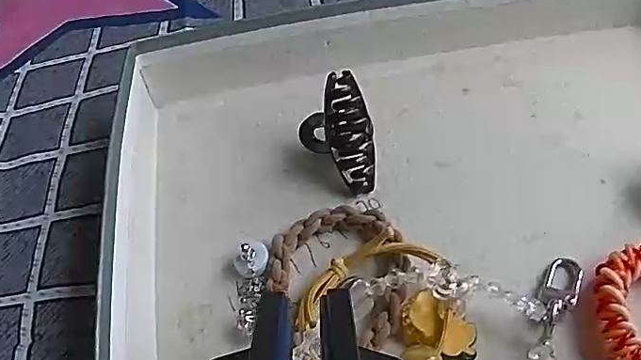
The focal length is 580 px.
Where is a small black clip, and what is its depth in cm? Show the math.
Location: (342, 133)
Edges: (323, 96), (358, 195)
Size in the image = √((358 − 323)² + (195 − 96)²) = 105 px
Physical size ≈ 3.7 cm
Depth = focal length × physical size ÷ size in the image = 580 × 3.7 ÷ 105 = 20.4 cm
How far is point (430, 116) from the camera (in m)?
0.23
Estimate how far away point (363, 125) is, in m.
0.20
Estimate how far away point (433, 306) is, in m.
0.17
